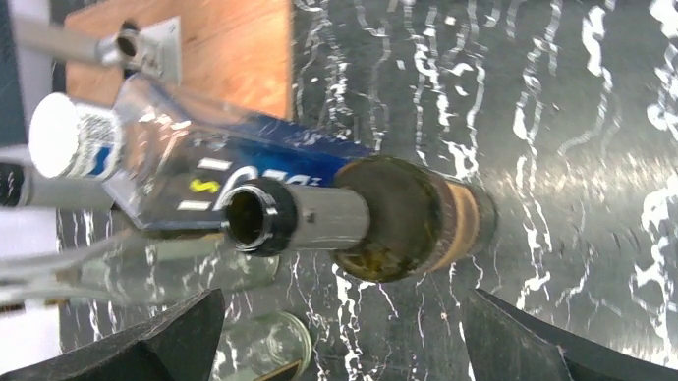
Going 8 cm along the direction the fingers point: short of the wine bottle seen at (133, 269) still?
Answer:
Yes
